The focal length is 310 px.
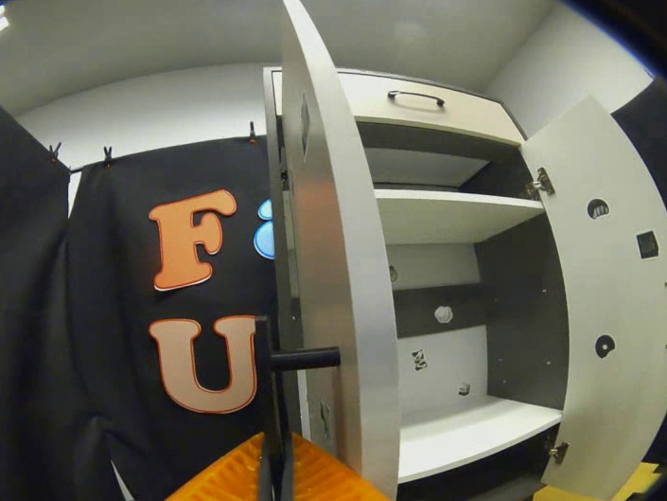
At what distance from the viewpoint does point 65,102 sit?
1276 millimetres

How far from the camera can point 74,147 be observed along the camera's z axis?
47.18 inches

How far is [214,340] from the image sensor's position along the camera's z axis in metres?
0.734

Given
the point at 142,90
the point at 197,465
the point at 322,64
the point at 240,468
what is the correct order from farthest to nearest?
the point at 142,90
the point at 197,465
the point at 322,64
the point at 240,468

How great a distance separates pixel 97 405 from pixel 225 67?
211.3 cm

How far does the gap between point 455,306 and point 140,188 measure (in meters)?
1.003

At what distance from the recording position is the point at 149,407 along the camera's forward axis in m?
0.660

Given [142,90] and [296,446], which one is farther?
[142,90]

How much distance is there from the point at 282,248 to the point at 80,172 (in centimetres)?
98.7

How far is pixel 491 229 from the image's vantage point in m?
0.620

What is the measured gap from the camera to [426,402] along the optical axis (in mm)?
661

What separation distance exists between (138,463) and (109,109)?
83.28 inches

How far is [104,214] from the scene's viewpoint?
0.753 meters

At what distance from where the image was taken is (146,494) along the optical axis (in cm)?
50.9

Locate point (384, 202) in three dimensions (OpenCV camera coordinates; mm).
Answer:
(73, -77, 417)

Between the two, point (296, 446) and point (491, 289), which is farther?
point (491, 289)

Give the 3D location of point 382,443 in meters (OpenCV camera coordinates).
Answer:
(0.021, 0.075, 0.086)

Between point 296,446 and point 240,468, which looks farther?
point 296,446

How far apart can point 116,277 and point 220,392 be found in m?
0.498

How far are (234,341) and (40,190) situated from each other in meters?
0.762

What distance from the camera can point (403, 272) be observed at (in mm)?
714

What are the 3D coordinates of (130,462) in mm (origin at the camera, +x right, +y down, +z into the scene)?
(-592, 722, 538)

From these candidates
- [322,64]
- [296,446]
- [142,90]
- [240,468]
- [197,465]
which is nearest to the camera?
[240,468]
